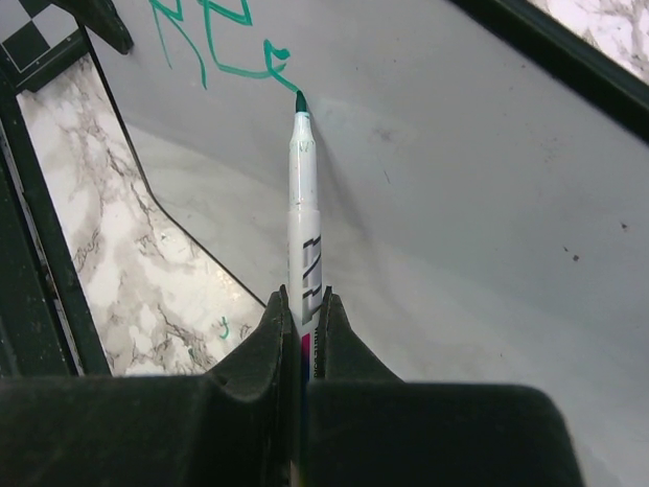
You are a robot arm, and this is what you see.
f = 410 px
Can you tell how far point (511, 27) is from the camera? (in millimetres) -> 73 mm
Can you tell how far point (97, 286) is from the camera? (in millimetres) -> 363 mm
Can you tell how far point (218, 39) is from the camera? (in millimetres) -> 135 mm
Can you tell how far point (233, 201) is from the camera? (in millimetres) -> 230 mm
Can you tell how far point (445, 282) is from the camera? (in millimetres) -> 143 mm
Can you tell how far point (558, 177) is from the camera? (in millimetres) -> 86 mm
